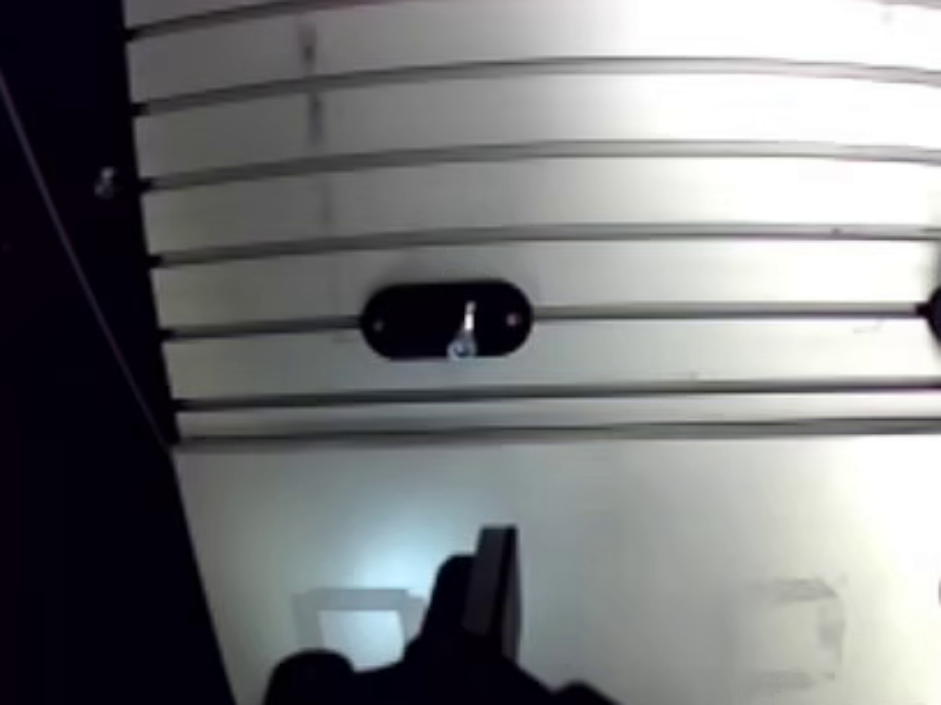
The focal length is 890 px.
Is the black holder's width under 2 cm?
=> No
Next: overall length of the black holder. Answer in a sentence.
=> It's about 10.5 cm long.
Measure the straight-line distance from the counter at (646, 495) to the bolt at (463, 334). Tell me briefly.
=> Roughly 16.4 cm.
